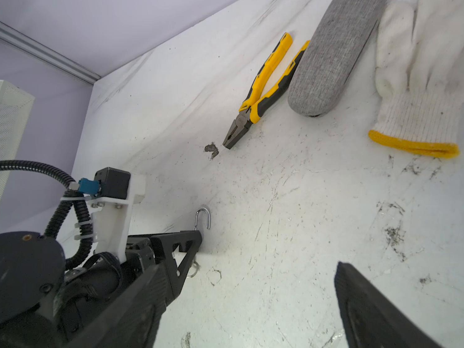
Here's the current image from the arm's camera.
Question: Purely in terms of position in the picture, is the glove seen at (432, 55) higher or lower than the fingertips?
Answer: higher

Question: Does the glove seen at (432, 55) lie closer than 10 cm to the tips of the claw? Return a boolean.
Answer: false

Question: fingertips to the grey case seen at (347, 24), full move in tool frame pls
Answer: right 11.2 cm; up 10.4 cm; forward 20.0 cm

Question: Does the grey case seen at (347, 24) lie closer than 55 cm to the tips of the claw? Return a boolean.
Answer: true

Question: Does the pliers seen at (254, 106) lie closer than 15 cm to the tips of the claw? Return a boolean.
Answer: false

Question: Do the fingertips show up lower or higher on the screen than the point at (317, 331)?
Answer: higher

